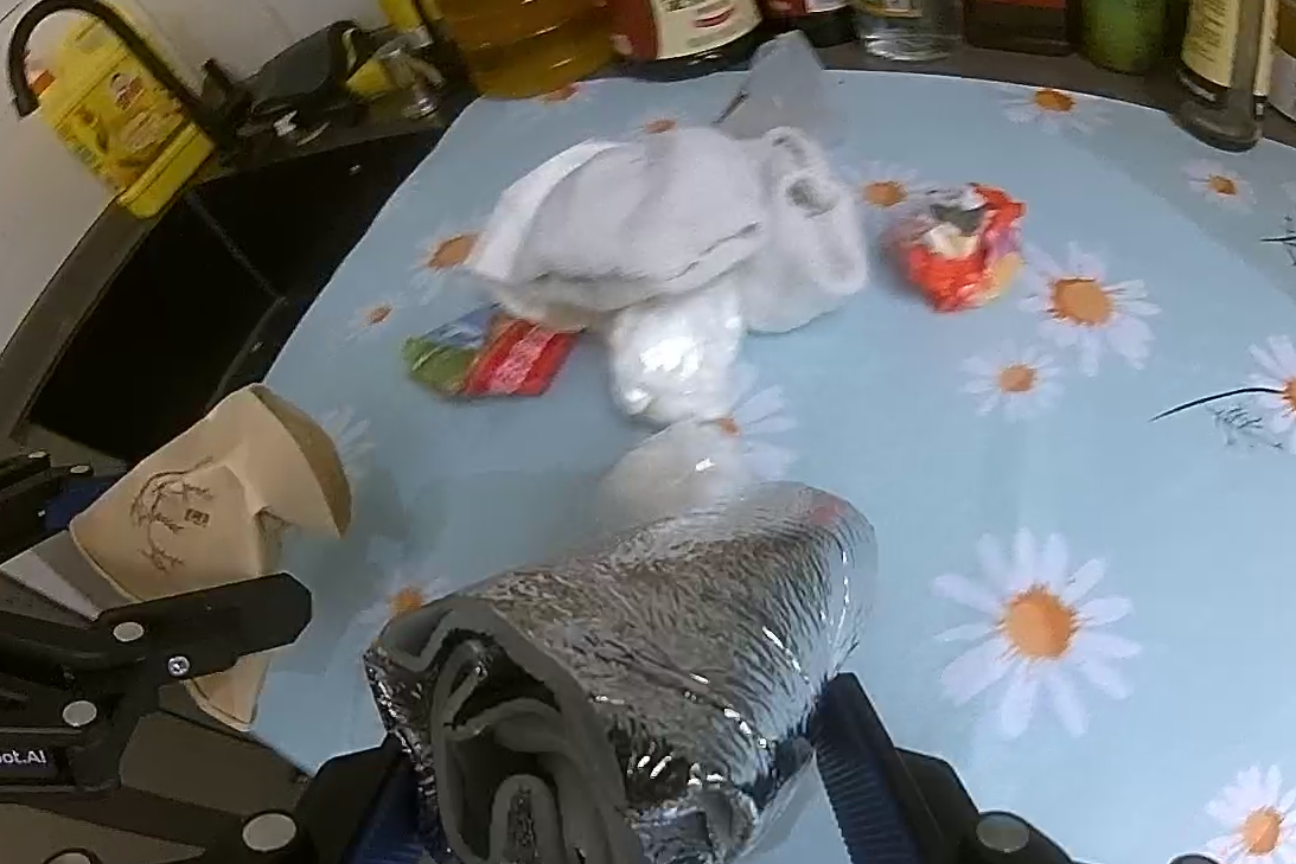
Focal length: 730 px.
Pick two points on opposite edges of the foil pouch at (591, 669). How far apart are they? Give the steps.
True size ≈ 5.6 cm
Edges: (452, 594), (788, 777)
Apparent size = √((788 − 452)² + (777 − 594)²) = 383 px
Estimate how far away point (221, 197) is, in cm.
61.7
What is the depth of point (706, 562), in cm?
11.9
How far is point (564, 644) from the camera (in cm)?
9.7
